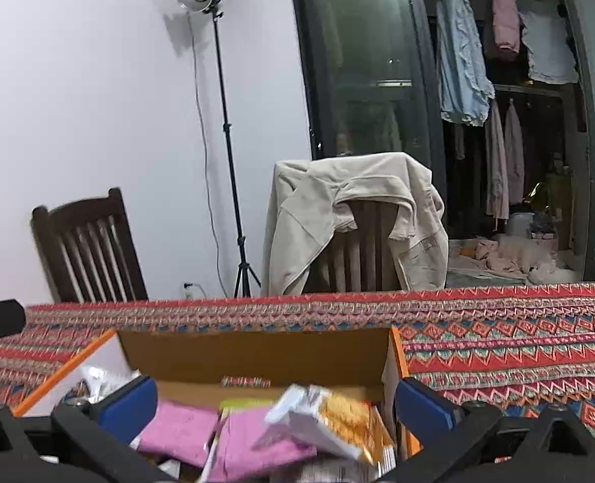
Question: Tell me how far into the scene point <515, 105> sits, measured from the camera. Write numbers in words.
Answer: Two hundred seventy-six centimetres

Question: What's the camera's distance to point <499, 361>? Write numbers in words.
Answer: Thirty-eight centimetres

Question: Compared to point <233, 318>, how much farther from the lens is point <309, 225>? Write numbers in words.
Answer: Fifty-six centimetres

